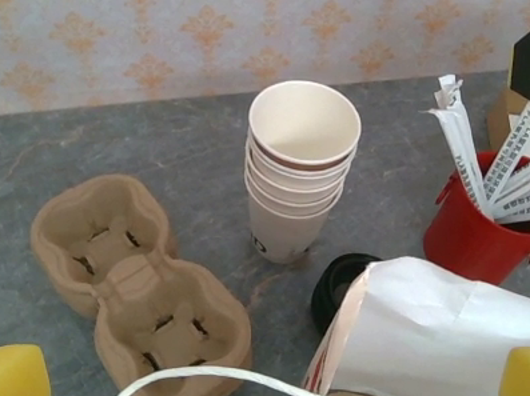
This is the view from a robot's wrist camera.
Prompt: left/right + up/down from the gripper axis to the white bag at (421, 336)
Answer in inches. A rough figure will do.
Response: 3 inches to the right, then 5 inches down

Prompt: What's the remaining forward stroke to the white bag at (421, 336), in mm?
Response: 151 millimeters

